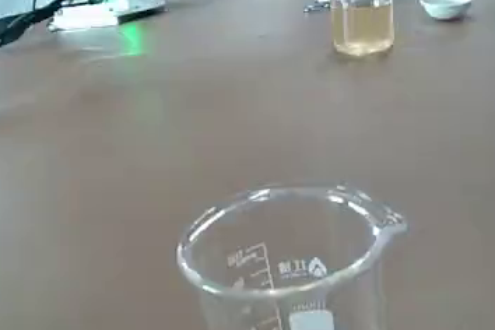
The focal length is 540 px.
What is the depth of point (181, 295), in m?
0.251
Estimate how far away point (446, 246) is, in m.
0.260
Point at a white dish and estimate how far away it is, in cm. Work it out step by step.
Location: (445, 7)
Edge pixels: (424, 7), (469, 7)
Size in pixels = 469 - 424 = 45 px
Real size ≈ 5.6 cm
Distance from the camera = focal length × real size / size in pixels = 540 × 5.6 / 45 = 67.2 cm
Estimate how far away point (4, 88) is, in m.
0.669
